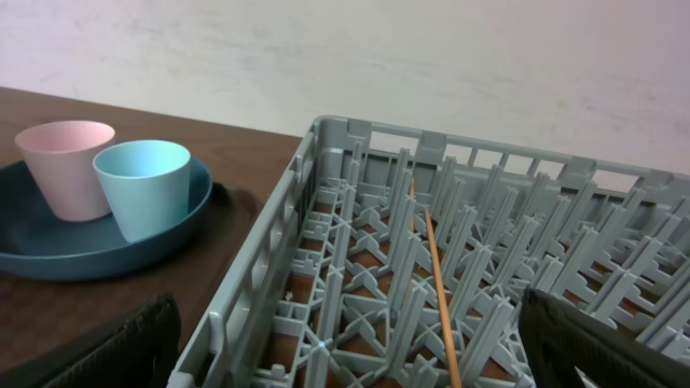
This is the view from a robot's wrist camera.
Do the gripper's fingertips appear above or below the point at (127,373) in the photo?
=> above
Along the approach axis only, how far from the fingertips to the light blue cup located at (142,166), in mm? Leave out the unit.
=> 243
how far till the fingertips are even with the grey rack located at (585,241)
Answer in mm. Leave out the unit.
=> 194
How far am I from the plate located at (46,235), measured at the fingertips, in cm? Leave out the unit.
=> 36.2
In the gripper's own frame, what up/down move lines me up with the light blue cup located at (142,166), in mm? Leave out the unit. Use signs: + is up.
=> -45
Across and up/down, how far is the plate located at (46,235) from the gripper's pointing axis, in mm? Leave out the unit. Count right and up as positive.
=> (-279, -101)
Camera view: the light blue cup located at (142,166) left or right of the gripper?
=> left
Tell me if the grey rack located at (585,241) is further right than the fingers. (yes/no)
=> yes
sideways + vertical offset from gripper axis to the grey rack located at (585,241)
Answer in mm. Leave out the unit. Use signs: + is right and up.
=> (217, -98)
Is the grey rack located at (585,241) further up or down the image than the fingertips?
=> up
